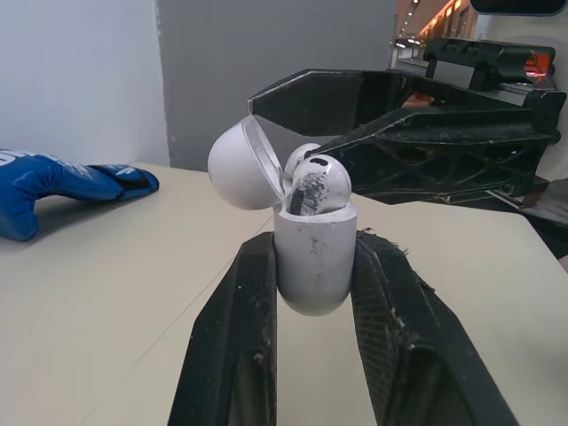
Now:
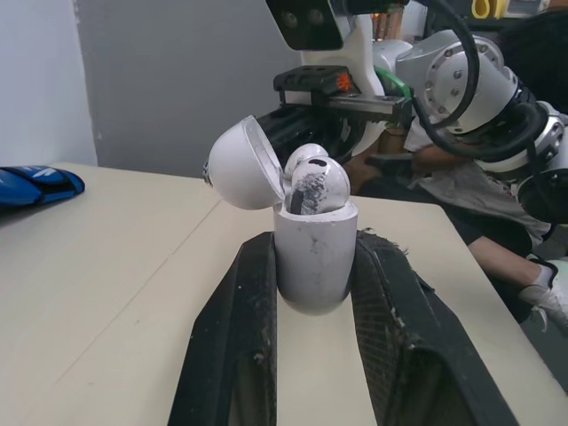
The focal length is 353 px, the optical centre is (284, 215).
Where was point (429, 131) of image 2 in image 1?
moved
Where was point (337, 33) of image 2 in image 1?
moved
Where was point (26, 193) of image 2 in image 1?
[110, 190]
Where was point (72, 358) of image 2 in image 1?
[146, 345]
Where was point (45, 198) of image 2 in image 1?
[125, 194]
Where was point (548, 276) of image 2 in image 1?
out of view
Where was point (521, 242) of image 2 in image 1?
out of view
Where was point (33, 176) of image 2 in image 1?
[116, 174]
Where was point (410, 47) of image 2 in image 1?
moved
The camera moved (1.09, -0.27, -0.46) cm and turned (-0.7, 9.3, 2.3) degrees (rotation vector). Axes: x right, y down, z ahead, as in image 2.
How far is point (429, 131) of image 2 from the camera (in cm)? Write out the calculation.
Match in image 1: it moved, so can't triangulate
Estimated depth ~ 23.3 cm
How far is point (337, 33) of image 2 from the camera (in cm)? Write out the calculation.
Match in image 1: it moved, so can't triangulate
Estimated depth ~ 16.7 cm
